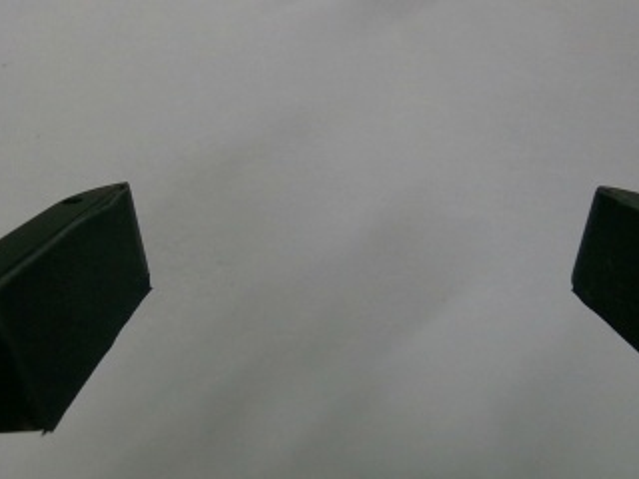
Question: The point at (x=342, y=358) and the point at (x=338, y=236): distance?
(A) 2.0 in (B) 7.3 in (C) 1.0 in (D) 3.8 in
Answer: A

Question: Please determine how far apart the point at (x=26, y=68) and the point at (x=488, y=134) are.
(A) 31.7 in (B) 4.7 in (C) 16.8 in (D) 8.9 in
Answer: D

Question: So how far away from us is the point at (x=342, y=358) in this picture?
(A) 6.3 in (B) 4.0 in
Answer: A

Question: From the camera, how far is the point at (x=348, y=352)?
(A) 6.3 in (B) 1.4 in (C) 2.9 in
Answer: A

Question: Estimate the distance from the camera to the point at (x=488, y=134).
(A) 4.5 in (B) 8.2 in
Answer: B

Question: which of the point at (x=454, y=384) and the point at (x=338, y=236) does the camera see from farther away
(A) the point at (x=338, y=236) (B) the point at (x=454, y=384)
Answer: A

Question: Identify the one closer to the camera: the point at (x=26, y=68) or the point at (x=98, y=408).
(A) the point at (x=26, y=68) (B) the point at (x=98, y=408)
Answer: B

